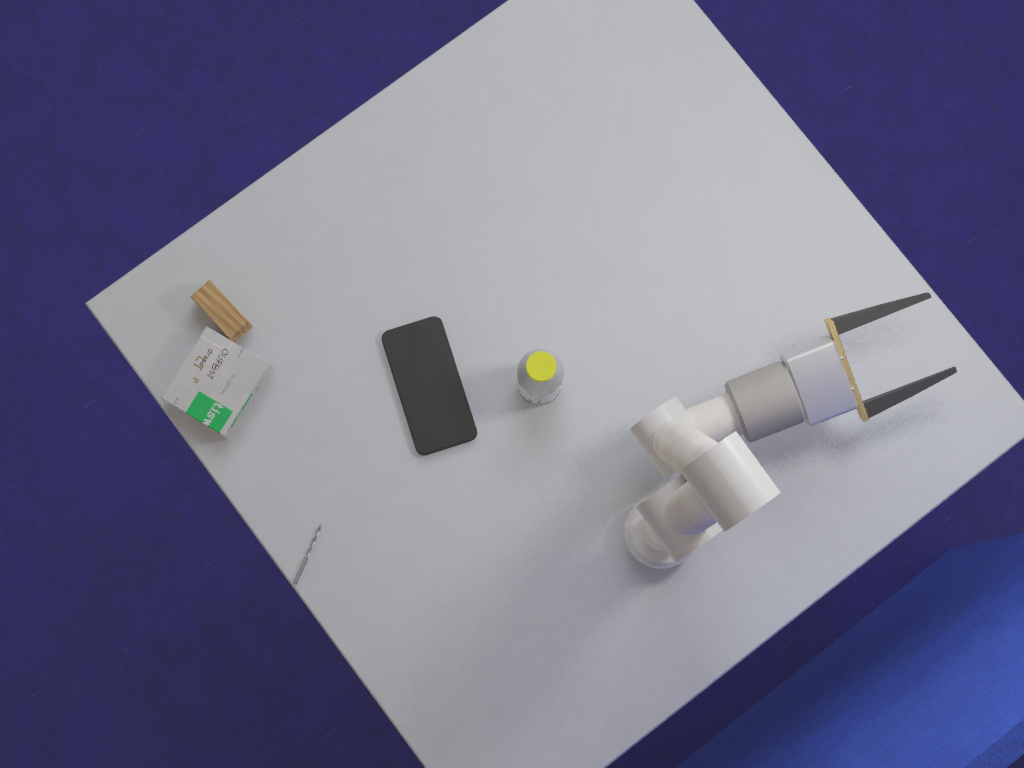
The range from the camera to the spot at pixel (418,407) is 1.65 m.
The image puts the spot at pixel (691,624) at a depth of 1.63 m.
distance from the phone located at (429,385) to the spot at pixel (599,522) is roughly 0.23 m
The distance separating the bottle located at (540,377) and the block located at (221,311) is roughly 0.36 m.
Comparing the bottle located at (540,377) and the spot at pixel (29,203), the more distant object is the spot at pixel (29,203).
